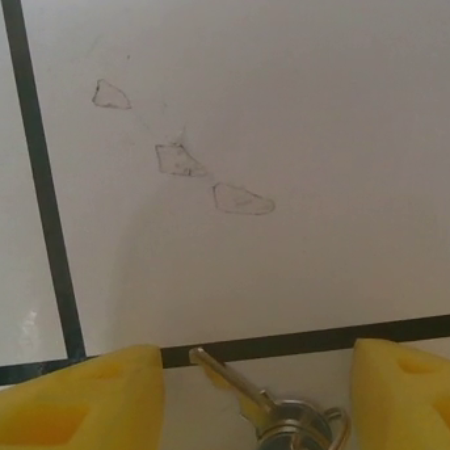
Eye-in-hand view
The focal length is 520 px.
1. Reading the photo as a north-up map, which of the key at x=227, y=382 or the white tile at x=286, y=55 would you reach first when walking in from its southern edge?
The key
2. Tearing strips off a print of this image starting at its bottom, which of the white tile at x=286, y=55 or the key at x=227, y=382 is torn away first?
The key
